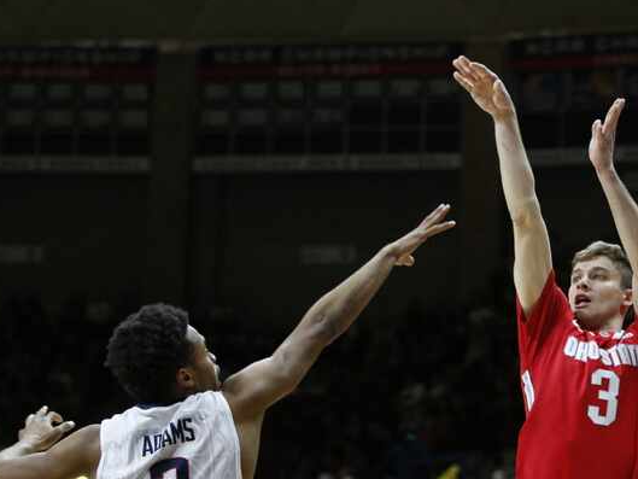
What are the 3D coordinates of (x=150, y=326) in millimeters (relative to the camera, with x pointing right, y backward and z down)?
(-476, -4146, 245)

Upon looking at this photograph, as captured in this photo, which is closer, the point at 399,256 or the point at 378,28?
the point at 399,256

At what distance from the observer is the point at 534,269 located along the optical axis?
16.4ft

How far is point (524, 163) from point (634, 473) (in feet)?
3.68

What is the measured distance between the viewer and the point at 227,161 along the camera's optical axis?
2387 centimetres

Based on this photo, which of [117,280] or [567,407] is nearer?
[567,407]

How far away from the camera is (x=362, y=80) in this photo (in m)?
23.2

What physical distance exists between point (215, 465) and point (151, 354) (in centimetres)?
36

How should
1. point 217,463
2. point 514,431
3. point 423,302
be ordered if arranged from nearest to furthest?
1. point 217,463
2. point 514,431
3. point 423,302

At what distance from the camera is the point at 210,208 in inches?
993

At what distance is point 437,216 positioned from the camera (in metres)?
4.99

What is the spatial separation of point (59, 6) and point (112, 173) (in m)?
3.16

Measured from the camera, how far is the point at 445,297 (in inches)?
952

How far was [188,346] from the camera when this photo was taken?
4.20 meters

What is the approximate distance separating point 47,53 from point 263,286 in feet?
17.4

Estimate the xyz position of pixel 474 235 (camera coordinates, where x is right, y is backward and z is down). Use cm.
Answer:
(254, -2380, -6)

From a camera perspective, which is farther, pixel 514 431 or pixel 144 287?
pixel 144 287

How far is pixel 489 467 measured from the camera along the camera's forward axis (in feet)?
63.5

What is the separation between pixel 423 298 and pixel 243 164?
3.75m

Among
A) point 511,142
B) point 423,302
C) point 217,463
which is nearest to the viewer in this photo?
point 217,463

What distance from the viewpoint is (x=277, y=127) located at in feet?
77.2

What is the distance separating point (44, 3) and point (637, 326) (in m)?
19.8

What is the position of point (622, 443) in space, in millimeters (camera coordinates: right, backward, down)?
(993, -4726, 666)
